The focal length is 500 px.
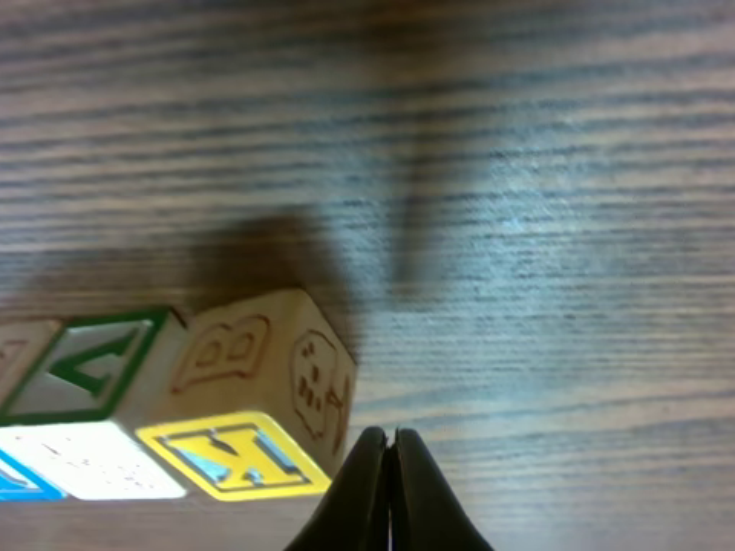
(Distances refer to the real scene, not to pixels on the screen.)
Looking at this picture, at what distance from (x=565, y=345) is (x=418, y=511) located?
6.2 cm

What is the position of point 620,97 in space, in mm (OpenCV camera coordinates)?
(38, -27, 73)

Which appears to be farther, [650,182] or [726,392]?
[726,392]

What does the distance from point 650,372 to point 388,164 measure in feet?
0.260

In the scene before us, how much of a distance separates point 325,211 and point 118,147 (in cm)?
3.8

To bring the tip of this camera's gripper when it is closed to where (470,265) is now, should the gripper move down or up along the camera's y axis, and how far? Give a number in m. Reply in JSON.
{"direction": "up", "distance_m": 0.036}

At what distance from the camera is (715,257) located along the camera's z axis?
0.089 meters

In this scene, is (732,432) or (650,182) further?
(732,432)

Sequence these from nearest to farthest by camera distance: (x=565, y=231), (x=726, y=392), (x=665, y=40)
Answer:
1. (x=665, y=40)
2. (x=565, y=231)
3. (x=726, y=392)

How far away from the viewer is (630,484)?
0.145m

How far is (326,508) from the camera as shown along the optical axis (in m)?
0.064

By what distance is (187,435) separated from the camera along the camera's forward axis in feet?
0.302

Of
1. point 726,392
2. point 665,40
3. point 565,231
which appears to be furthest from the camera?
point 726,392

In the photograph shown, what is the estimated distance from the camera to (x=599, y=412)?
0.124m

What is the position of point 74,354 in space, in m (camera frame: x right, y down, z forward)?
(-0.065, 0.017, 0.112)

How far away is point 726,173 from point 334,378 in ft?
0.270

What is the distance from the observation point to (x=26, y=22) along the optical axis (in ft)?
0.252

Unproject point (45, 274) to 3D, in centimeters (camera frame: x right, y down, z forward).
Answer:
(-7.2, 0.0, 11.4)

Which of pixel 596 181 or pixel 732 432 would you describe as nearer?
pixel 596 181

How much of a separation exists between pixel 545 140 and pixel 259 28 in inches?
1.85

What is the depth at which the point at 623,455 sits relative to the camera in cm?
13.6

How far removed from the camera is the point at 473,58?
0.236 feet

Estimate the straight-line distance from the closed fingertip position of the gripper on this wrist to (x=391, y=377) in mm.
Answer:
31

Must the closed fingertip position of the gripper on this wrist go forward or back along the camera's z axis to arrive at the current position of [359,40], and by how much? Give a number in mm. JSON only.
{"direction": "back", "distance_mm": 23}

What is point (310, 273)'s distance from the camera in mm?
104

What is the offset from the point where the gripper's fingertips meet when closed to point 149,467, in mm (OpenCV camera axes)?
(-48, 5, 9)
